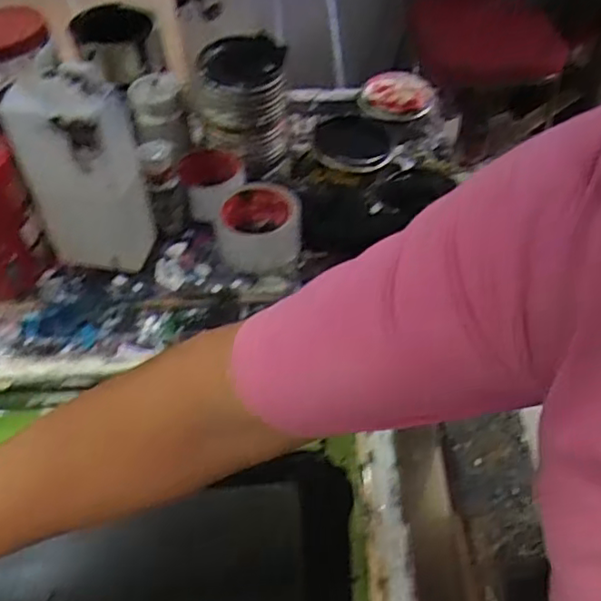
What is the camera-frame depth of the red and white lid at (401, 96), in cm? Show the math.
Edge pixels: (358, 94), (434, 99)
Real span across the view ≈ 10.9 cm
Apparent span = √((434 − 358)² + (99 − 94)²) = 76 px
Focal length ≈ 630 px
Depth = focal length × real span / apparent span = 630 × 10.9 / 76 = 90.4 cm
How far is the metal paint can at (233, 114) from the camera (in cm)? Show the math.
Edge pixels: (256, 33), (255, 178)
Real span across the view ≈ 17.4 cm
Apparent span = √((256 − 255)² + (178 − 33)²) = 145 px
Depth = focal length × real span / apparent span = 630 × 17.4 / 145 = 75.6 cm
